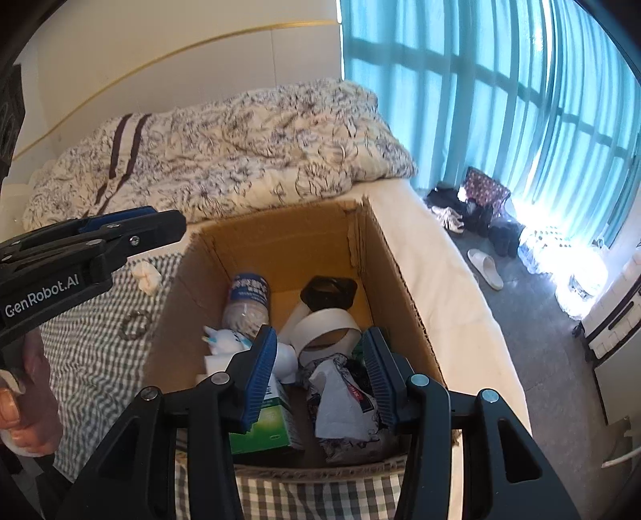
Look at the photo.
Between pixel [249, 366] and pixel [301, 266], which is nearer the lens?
pixel [249, 366]
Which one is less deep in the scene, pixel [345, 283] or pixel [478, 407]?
pixel [478, 407]
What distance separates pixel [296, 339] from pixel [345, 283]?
11.6 cm
